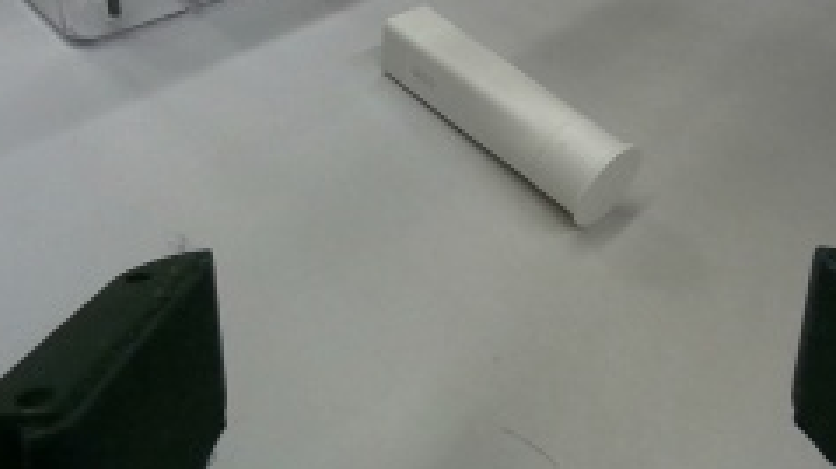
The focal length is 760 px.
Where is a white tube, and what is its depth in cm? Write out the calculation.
Pixel: (578, 162)
Edges: (478, 141), (528, 78)
Size in pixels = √((528 - 478)² + (141 - 78)²) = 80 px
True size ≈ 2.3 cm
Distance from the camera = focal length · true size / size in pixels = 760 · 2.3 / 80 = 21.8 cm
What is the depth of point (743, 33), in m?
0.31
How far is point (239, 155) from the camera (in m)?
0.22
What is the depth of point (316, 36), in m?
0.26
